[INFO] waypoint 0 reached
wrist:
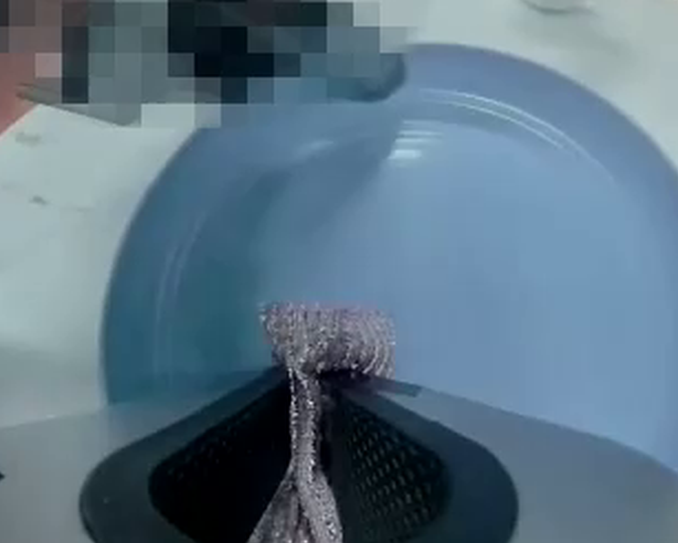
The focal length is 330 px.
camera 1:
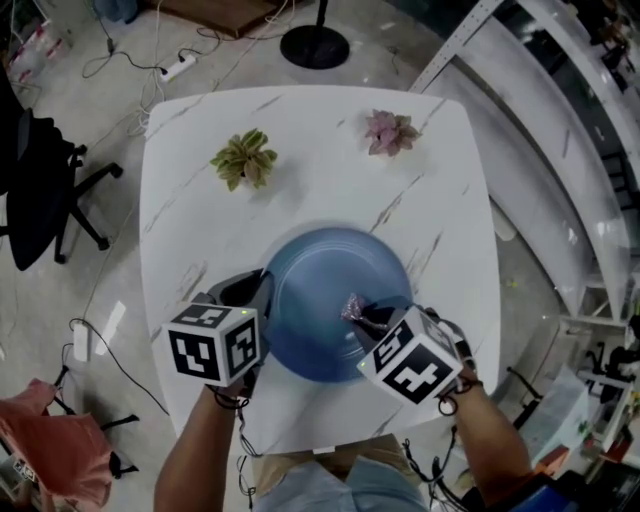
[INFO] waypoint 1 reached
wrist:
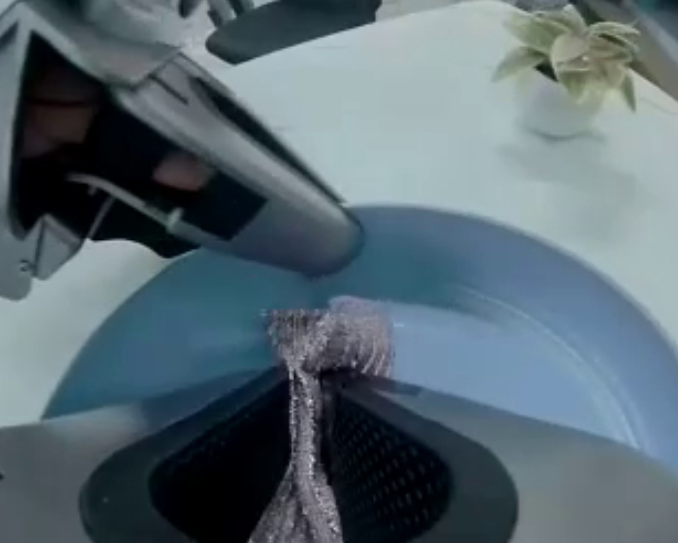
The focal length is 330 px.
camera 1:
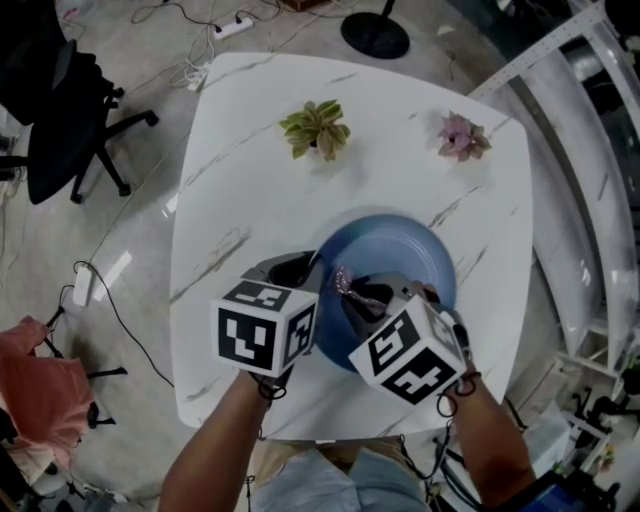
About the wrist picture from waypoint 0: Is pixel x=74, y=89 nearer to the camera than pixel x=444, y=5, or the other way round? Pixel x=74, y=89
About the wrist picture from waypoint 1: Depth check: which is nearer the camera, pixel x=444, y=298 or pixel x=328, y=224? Pixel x=328, y=224
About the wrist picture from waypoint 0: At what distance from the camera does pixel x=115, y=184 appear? About 17.8 cm
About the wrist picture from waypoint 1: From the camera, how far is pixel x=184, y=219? About 8.6 cm
